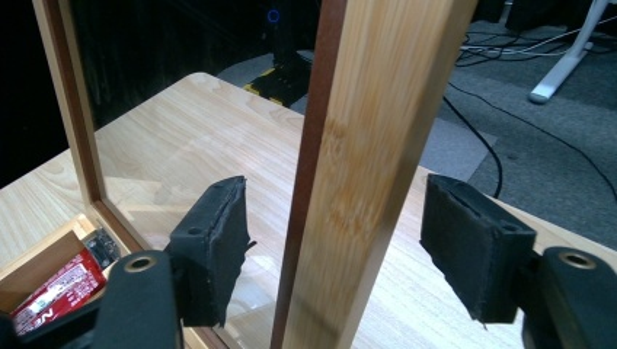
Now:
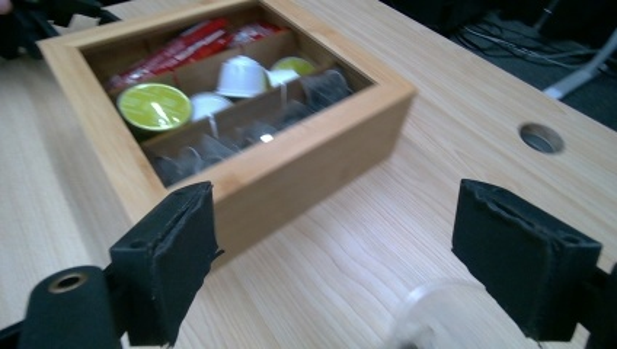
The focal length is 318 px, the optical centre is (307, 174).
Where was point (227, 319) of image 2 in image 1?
out of view
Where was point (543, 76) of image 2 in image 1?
[526, 72]
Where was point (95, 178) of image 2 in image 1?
out of view
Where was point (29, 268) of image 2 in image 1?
out of view
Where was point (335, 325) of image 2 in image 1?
out of view
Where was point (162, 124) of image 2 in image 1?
out of view
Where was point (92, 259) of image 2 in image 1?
out of view
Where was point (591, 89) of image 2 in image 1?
[584, 72]
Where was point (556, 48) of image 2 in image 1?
[531, 38]
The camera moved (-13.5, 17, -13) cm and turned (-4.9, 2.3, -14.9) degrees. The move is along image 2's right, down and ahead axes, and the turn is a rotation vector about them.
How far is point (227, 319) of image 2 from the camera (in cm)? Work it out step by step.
Same point in image 1: out of view, so can't triangulate
Estimated depth ≈ 22.6 cm
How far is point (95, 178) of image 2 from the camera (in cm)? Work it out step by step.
Same point in image 1: out of view, so can't triangulate
Estimated depth ≈ 29.1 cm
